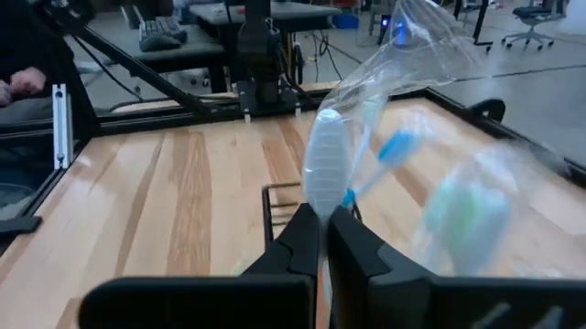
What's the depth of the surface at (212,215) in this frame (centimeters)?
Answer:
Approximately 38.1 centimeters.
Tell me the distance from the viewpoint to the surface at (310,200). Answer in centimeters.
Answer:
Its depth is about 9.8 centimeters.
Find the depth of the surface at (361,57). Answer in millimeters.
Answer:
Around 4313 millimeters.
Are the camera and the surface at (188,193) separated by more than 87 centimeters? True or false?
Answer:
false
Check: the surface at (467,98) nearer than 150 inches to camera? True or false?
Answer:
true
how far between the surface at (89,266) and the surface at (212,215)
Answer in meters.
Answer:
About 0.140 meters, straight-line.
